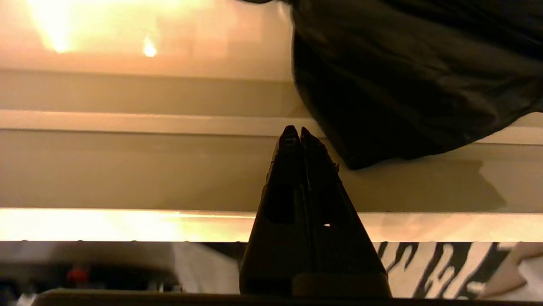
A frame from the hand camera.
[INFO] the point at (157, 52) depth estimate: 8.4 inches
[INFO] the point at (145, 29) distance from viewpoint: 8.2 inches
[INFO] distance the point at (157, 52) to the point at (145, 29): 0.7 inches
